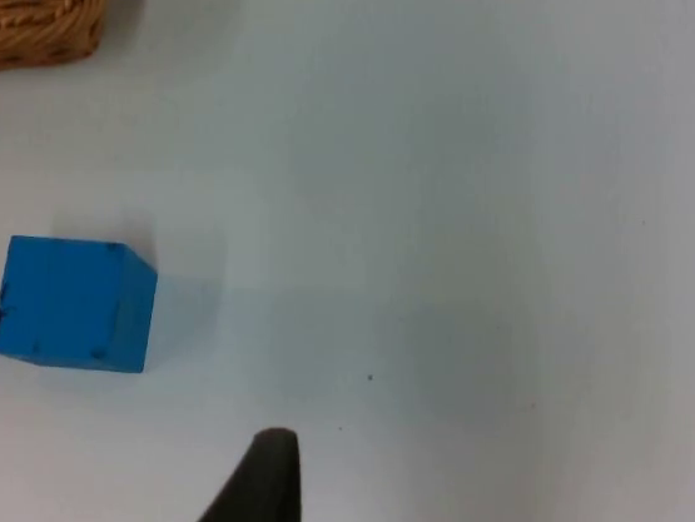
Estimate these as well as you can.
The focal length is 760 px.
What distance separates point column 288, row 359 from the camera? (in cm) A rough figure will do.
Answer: 35
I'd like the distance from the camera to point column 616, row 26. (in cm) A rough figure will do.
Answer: 39
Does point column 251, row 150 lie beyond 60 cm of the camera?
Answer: No
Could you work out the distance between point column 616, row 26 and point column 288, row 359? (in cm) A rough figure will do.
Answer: 23
